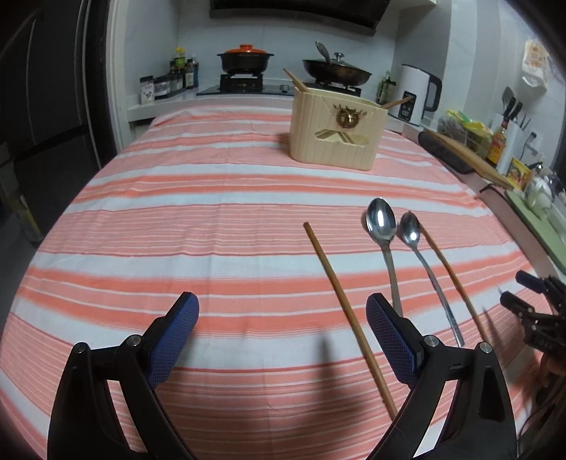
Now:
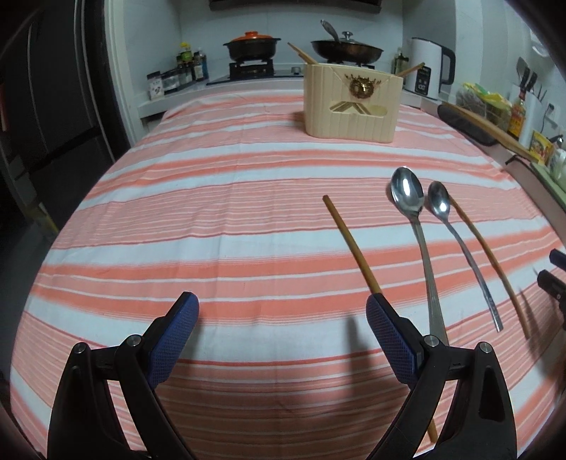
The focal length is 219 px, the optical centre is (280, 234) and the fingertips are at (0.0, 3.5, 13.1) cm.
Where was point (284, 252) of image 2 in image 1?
[269, 274]
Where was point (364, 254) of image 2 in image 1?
[339, 278]
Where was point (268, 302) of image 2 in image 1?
[255, 317]
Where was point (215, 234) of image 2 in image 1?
[205, 253]
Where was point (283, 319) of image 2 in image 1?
[268, 333]
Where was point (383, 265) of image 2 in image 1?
[356, 288]
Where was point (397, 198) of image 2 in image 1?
[371, 228]
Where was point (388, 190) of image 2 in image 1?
[363, 220]
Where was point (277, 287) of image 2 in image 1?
[262, 305]
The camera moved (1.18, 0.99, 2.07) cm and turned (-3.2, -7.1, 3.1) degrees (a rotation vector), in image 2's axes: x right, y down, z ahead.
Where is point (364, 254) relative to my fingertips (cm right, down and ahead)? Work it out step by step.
Same point in image 1: (339, 278)
Lens distortion: small
Without the rotation = (339, 278) rotated by (3.2, 7.1, -3.1) degrees = (371, 263)
Shift in y = 263 − 254 = 9 px, too small to triangulate
Depth by eye ≈ 16.6 cm
Right of the camera ≈ 6.7 cm
Down from the camera ≈ 1.6 cm
From the fingertips = (right, down, depth) − fingertips = (6.7, 1.6, 16.6) − (0.0, 3.5, 13.1) = (6.7, -1.9, 3.5) cm
Between the fingers? no
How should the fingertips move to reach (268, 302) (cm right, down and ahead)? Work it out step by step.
Same point in image 1: (255, 317)
Lens distortion: too large to triangulate
Depth by eye ≈ 14.2 cm
Right of the camera ≈ -0.8 cm
Down from the camera ≈ 4.6 cm
From the fingertips = (right, down, depth) − fingertips = (-0.8, 4.6, 14.2) − (0.0, 3.5, 13.1) = (-0.8, 1.1, 1.1) cm
Between the fingers? maybe
